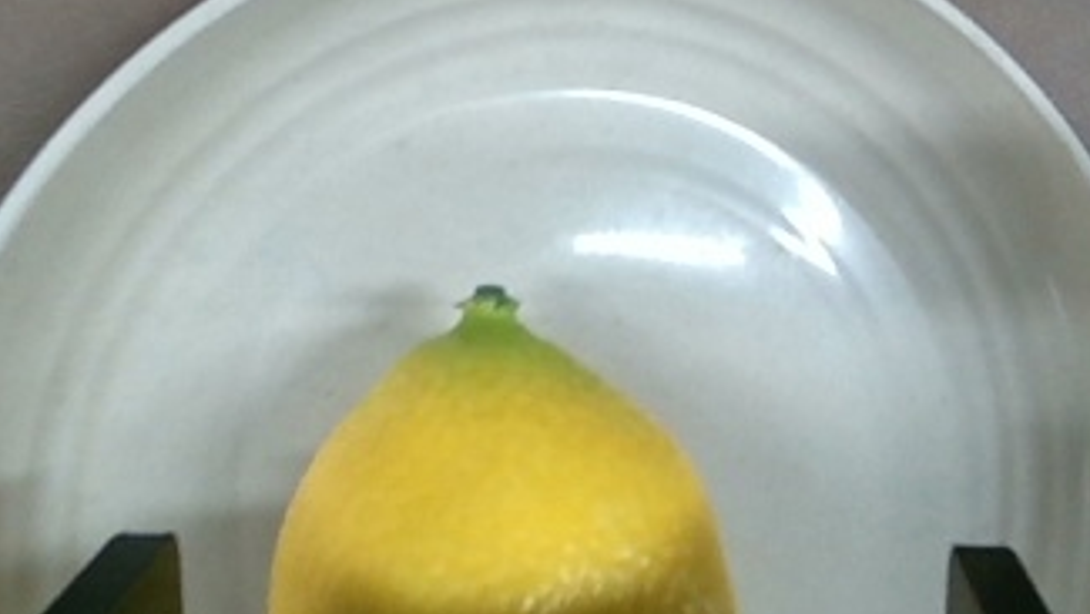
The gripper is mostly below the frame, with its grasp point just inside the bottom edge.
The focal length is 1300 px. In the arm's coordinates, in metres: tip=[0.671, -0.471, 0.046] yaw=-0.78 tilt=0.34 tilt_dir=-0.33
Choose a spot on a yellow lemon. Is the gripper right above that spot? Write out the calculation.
Yellow lemon: at (501, 541)
Spot straight below the gripper: (565, 606)
Gap right in the picture ≈ -0.011 m
Gap up in the picture ≈ 0.012 m
Picture right, in the arm's axes = (cos(yaw), sin(yaw)) = (cos(-0.78), sin(-0.78)) = (0.711, -0.703)
Picture up, in the arm's axes = (-sin(yaw), cos(yaw)) = (0.703, 0.711)
Move = gap right × picture right + gap up × picture up = -0.011 × (0.711, -0.703) + 0.012 × (0.703, 0.711) = (0.001, 0.016) m
Goal = tip + move = (0.671, -0.471) + (0.001, 0.016) = (0.672, -0.455) m
Length of the move = √(0.001² + 0.016²) = 0.016 m
Lined up (within 0.02 m)? 0.016 < 0.02, so yes
